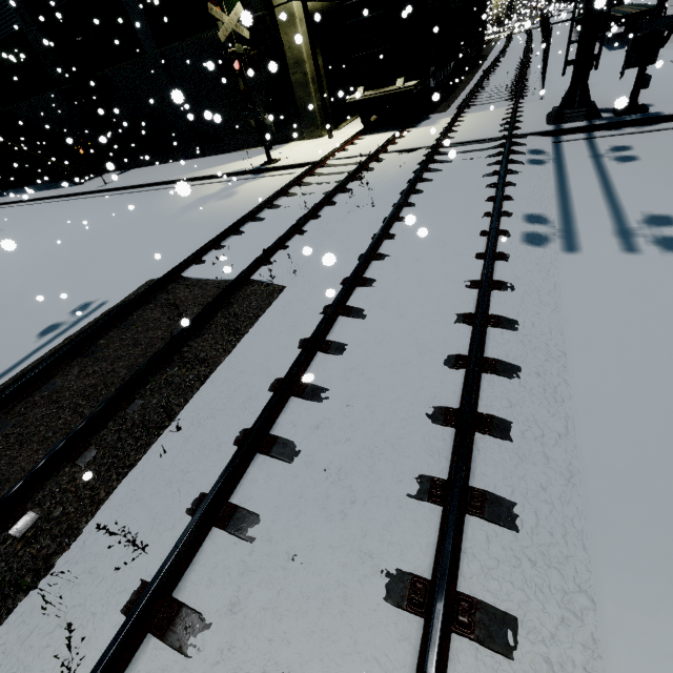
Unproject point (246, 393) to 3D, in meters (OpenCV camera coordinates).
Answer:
(-1.16, 0.74, 4.32)

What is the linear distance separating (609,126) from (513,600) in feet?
39.6

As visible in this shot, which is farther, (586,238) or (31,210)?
(31,210)

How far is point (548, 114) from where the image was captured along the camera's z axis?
1065 cm

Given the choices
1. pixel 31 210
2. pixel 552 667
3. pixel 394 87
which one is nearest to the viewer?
pixel 552 667

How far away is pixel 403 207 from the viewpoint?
7828mm

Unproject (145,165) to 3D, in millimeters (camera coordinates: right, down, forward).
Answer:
(-12771, -11434, 22516)

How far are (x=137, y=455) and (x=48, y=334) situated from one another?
512cm

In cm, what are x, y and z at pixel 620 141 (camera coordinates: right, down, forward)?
(734, -504, 869)

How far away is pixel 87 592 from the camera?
9.58 feet

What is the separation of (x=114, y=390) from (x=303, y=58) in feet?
53.4

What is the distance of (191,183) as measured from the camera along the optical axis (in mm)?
15883

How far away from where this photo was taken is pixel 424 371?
13.2 ft

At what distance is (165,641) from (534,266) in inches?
242

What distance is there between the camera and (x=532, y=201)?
22.6ft

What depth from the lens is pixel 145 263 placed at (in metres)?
9.31

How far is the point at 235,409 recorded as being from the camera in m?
4.16

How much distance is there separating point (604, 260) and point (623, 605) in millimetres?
4667

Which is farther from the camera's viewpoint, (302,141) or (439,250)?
(302,141)

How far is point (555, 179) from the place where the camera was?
7758mm

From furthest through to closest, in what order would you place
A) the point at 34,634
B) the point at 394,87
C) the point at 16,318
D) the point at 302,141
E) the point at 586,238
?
1. the point at 302,141
2. the point at 394,87
3. the point at 16,318
4. the point at 586,238
5. the point at 34,634

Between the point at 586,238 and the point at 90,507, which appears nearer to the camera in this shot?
the point at 90,507

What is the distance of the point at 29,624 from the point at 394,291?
5.41 m
